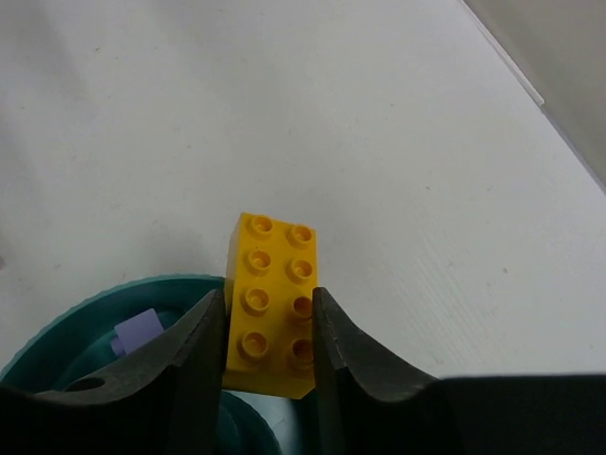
1. Which of pixel [141, 379] and pixel [557, 350] is the camera farther from? Format: JSON
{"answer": "pixel [557, 350]"}
2. From this vantage point, how far off is pixel [577, 175], in centimeters? A rough figure will do. Format: JSON
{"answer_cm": 40}
3. Depth to pixel [450, 259], please. I need it in centimeters. A rough figure will do. Format: JSON
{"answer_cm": 33}
